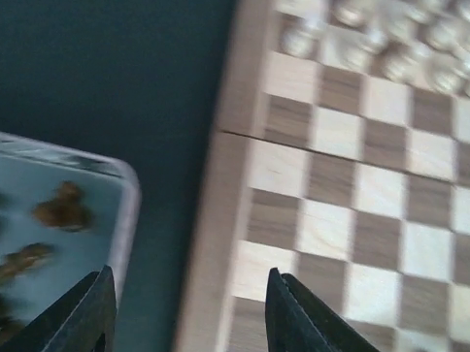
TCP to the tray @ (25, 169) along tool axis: 12.7 centimeters.
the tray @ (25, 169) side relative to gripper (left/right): Left.
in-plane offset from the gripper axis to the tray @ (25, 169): 10.0 centimeters to the left, 3.0 centimeters down.
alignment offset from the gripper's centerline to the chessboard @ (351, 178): 9.2 centimeters to the right, 3.4 centimeters down.
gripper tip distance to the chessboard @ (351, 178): 15.8 centimeters.
